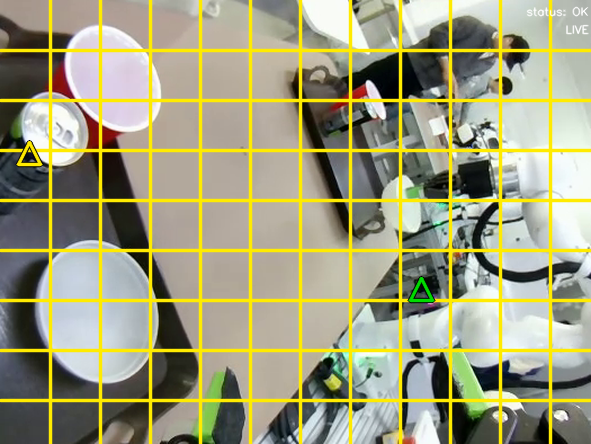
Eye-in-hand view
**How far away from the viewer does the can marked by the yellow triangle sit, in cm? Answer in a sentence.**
The image puts the can marked by the yellow triangle at a depth of 21.0 cm.

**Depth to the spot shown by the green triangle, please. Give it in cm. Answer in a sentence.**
The distance between the camera and the spot shown by the green triangle comes out to 250.5 cm.

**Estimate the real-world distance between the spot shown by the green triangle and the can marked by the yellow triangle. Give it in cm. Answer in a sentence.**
The real-world distance between the spot shown by the green triangle and the can marked by the yellow triangle is approximately 253.4 cm.

